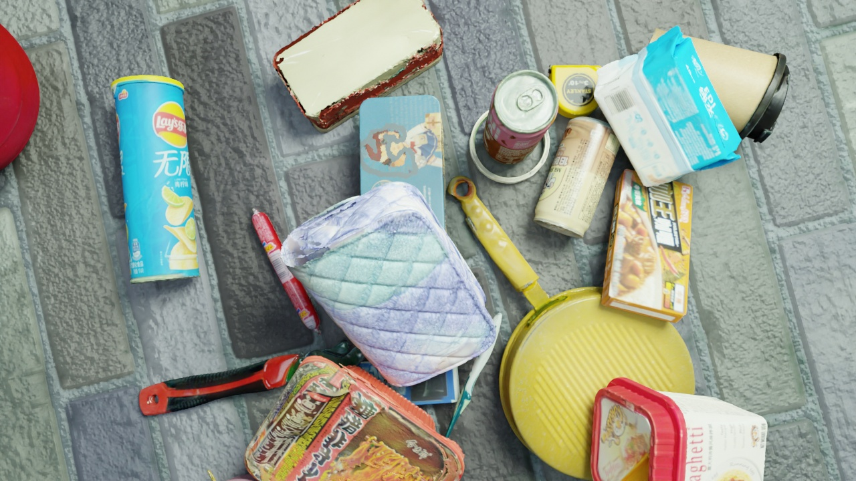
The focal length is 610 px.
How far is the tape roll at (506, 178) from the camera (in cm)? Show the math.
Endpoints: (470, 134), (547, 159)
True size ~ 8.8 cm
Size in pixels = sqrt((547 - 470)**2 + (159 - 134)**2) = 81 px
Depth = focal length * true size / size in pixels = 610 * 8.8 / 81 = 66.3 cm
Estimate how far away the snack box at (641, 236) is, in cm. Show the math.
Endpoints: (674, 181), (655, 318)
True size ~ 14.0 cm
Size in pixels = sqrt((674 - 655)**2 + (318 - 181)**2) = 138 px
Depth = focal length * true size / size in pixels = 610 * 14.0 / 138 = 61.9 cm
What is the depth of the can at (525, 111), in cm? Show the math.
Endpoints: (520, 70), (519, 162)
True size ~ 8.8 cm
Size in pixels = sqrt((520 - 519)**2 + (162 - 70)**2) = 92 px
Depth = focal length * true size / size in pixels = 610 * 8.8 / 92 = 58.3 cm
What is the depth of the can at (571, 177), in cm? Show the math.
Endpoints: (599, 120), (556, 232)
True size ~ 12.5 cm
Size in pixels = sqrt((599 - 556)**2 + (232 - 120)**2) = 120 px
Depth = focal length * true size / size in pixels = 610 * 12.5 / 120 = 63.5 cm
